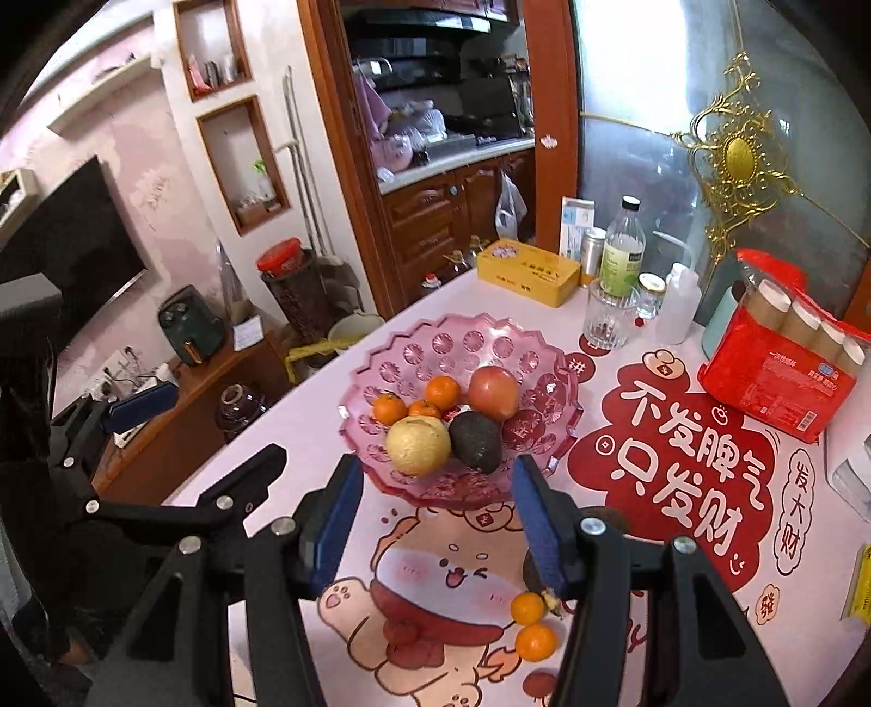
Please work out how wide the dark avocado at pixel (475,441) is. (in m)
About 0.07 m across.
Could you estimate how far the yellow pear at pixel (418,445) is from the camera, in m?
0.32 m from the camera.
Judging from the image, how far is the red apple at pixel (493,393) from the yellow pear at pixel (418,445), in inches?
Straight line: 4 in.
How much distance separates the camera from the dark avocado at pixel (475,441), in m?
It's about 0.34 m away.
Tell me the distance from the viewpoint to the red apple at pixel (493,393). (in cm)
Roughly 38 cm from the viewpoint.
